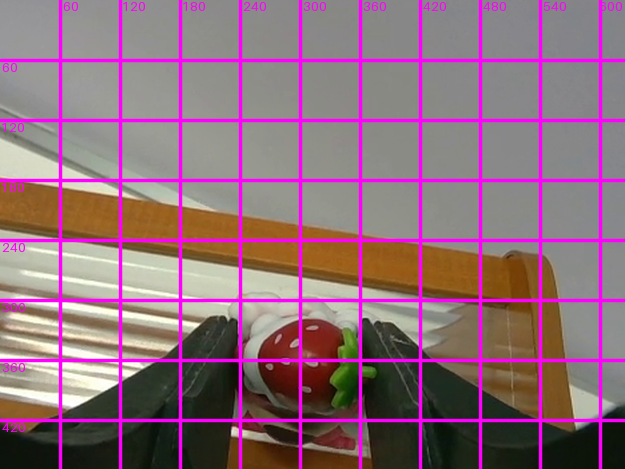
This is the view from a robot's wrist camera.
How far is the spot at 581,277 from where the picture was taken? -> It's roughly 41 cm from the lens.
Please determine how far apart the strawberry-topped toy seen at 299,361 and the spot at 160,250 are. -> That's roughly 11 cm.
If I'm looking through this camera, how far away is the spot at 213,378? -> That's 10 cm.
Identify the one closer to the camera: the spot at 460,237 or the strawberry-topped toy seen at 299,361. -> I'd say the strawberry-topped toy seen at 299,361.
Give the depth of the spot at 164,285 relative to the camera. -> It's 21 cm away.
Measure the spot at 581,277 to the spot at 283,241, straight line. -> Somewhere around 30 cm.
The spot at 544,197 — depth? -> The spot at 544,197 sits about 36 cm away.
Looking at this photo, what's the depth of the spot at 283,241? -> 21 cm or so.
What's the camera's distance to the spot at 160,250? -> 21 cm.
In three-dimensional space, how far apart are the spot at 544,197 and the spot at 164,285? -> My estimate is 27 cm.
